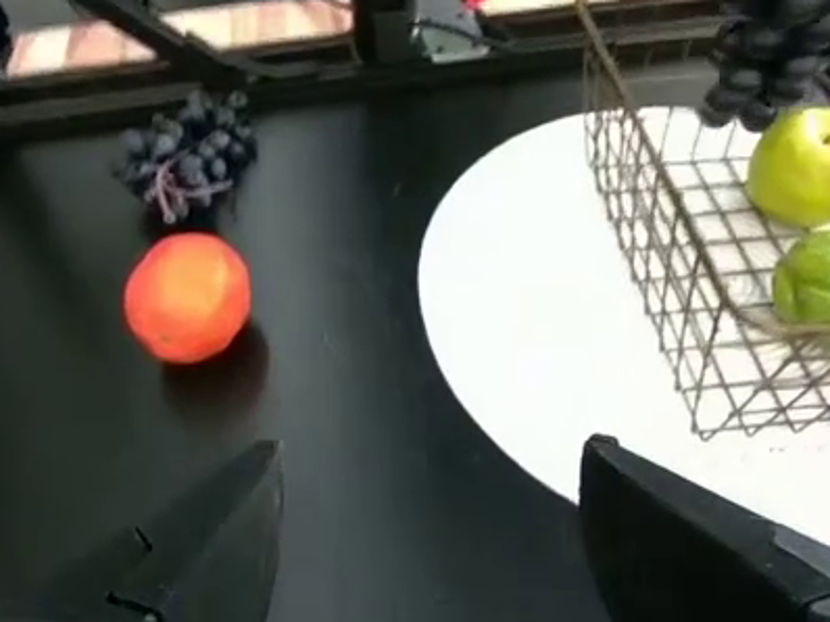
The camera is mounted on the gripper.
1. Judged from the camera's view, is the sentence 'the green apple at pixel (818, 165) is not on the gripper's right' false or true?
false
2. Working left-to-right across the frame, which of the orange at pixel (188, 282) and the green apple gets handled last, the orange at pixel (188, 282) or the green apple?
the green apple
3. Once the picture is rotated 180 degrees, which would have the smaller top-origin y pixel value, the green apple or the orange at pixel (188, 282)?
the orange
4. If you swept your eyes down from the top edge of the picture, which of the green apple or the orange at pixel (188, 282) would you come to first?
the green apple
